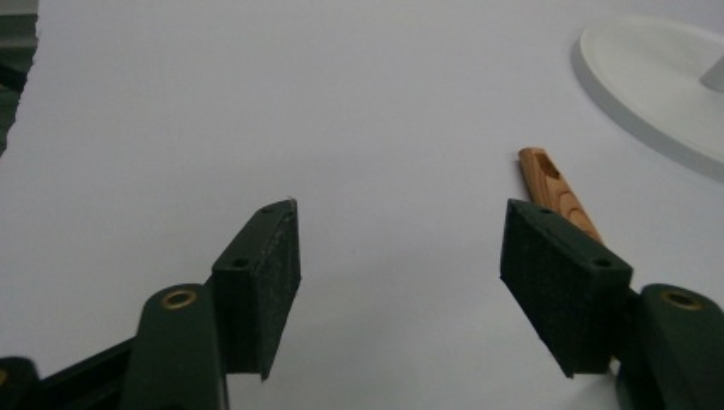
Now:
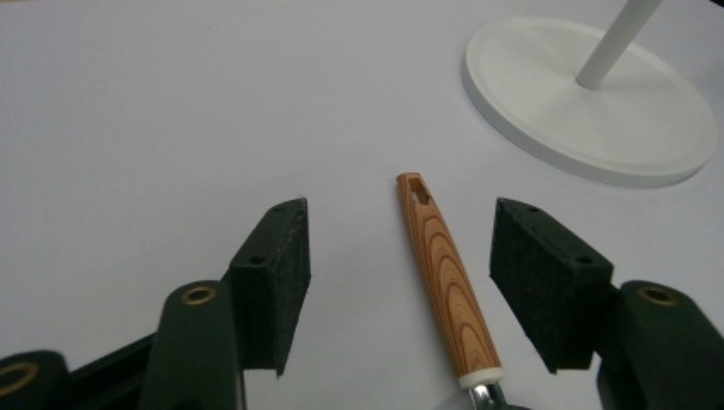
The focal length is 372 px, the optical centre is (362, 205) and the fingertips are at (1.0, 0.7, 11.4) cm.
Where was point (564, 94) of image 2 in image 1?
[688, 93]
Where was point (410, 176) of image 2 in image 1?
[536, 151]
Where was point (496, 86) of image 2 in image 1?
[614, 77]
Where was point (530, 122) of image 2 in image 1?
[653, 115]
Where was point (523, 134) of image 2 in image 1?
[648, 125]
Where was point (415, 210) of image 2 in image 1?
[547, 184]
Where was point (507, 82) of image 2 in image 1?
[626, 76]
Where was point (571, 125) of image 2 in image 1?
[698, 124]
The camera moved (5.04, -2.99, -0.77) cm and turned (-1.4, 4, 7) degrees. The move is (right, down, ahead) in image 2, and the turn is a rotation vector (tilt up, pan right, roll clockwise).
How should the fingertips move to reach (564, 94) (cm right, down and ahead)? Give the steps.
Same point in image 1: (688, 93)
Lens distortion: small
With the camera's turn undone = (688, 93) rotated by (1.4, -4, -7) degrees = (632, 54)
Parallax in x = 632 - 564 = 68 px
Pixels from centre = 632 - 362 = 270 px
Depth = (focal length · move right - pixels from centre · move ahead) / parallax = (372 · 5.04 - 270 · (-0.77)) / 68 = (1874.88 - (-207.9)) / 68 = 2082.78 / 68 = 30.6 cm
Right of the camera ≈ 16.8 cm
Down from the camera ≈ -9.2 cm
From the fingertips = (right, down, depth) - fingertips = (16.8, -9.2, 30.6) - (1.0, 0.7, 11.4) = (15.8, -9.9, 19.2) cm
Between the fingers? no
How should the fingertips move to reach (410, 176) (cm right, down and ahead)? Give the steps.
Same point in image 1: (536, 151)
Lens distortion: small
With the camera's turn undone = (536, 151) rotated by (1.4, -4, -7) degrees = (498, 125)
Parallax in x = 498 - 410 = 88 px
Pixels from centre = 498 - 362 = 136 px
Depth = (focal length · move right - pixels from centre · move ahead) / parallax = (372 · 5.04 - 136 · (-0.77)) / 88 = (1874.88 - (-104.72)) / 88 = 1979.6 / 88 = 22.5 cm
Right of the camera = (x - centre x) · depth / focal length = (410 - 362) · 22.5 / 372 = 2.9 cm
Down from the camera = (y - centre y) · depth / focal length = (176 - 205) · 22.5 / 372 = -1.8 cm
From the fingertips = (right, down, depth) - fingertips = (2.9, -1.8, 22.5) - (1.0, 0.7, 11.4) = (1.9, -2.5, 11.1) cm
Between the fingers? no
